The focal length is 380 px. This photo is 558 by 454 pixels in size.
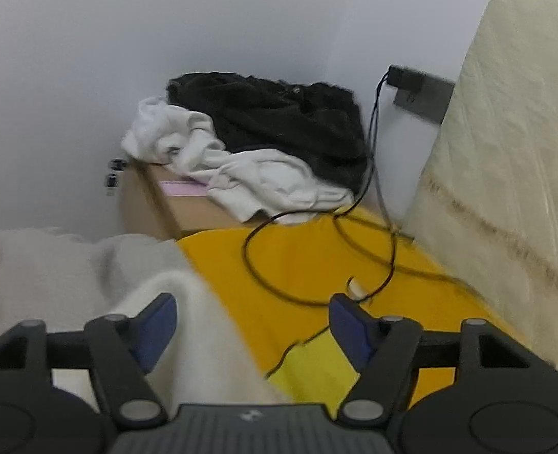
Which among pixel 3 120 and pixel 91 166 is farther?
pixel 91 166

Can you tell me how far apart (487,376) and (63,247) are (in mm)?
403

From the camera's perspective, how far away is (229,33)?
0.71 metres

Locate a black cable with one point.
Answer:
[349,221]

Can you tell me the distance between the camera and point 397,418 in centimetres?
5.7

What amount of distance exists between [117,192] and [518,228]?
75.9 centimetres

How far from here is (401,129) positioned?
801 millimetres

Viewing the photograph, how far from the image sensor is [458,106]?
1.856 feet

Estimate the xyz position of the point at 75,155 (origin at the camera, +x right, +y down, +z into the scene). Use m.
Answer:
(-0.408, -0.144, 0.683)

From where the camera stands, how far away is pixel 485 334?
8.4 centimetres

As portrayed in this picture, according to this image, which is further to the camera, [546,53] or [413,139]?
[413,139]

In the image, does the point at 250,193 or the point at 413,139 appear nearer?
the point at 250,193

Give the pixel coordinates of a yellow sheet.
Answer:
[298,262]

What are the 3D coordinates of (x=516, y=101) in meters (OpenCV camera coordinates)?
(0.374, -0.192, 0.491)

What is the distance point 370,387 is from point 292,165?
601mm

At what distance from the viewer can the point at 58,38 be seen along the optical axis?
555mm

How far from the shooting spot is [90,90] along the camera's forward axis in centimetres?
63.7

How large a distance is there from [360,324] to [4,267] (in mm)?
337

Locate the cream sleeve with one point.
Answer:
[195, 344]

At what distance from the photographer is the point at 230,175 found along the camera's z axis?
2.107 feet
